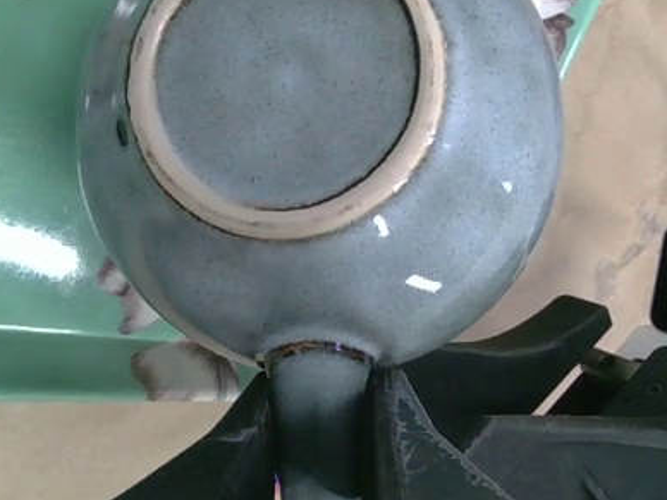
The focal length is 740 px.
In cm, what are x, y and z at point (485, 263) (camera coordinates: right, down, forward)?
(2.5, 0.2, 12.0)

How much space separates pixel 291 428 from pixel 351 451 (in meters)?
0.01

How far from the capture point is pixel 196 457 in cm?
9.9

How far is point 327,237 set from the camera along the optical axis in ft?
0.37

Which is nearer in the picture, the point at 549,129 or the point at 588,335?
the point at 549,129

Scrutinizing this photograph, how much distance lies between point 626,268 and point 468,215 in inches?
12.57

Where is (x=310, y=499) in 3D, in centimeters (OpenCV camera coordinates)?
(-0.4, 4.3, 12.8)

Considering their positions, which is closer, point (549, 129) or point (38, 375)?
point (549, 129)

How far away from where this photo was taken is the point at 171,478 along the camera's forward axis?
0.302 ft

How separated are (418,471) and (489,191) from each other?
46 millimetres

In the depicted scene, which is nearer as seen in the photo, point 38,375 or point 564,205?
point 38,375

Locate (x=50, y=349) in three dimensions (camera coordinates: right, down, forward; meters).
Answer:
(-0.077, 0.027, 0.206)

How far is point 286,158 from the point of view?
113mm

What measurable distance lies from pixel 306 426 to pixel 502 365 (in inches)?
4.44

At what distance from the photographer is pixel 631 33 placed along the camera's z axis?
312 mm

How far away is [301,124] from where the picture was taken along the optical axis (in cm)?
11.2

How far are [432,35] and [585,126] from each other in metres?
0.23

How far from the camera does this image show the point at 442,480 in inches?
3.49

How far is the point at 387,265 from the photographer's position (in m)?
0.12

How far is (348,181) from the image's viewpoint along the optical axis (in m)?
0.11

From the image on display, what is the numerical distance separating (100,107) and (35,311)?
0.339ft

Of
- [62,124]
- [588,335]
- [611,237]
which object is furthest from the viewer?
[611,237]

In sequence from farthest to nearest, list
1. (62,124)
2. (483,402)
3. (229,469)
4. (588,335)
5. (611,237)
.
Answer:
(611,237) > (588,335) > (483,402) > (62,124) > (229,469)
